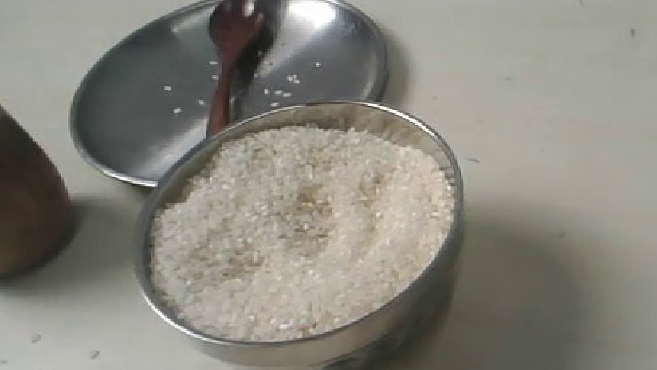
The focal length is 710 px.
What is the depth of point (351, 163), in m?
0.330
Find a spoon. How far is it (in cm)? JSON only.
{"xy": [237, 21], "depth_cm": 49.5}
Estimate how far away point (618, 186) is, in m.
0.362
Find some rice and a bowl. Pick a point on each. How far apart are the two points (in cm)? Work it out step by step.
Rice: pixel (305, 227), depth ≈ 31.4 cm
Bowl: pixel (376, 335), depth ≈ 26.2 cm
Difference across the image ≈ 5.3 cm
Depth difference = 31.4 − 26.2 = 5.2 cm
Straight-line distance = √(difference across the image² + depth difference²) = √(5.3² + 5.2²) = 7.4 cm
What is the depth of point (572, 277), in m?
0.330
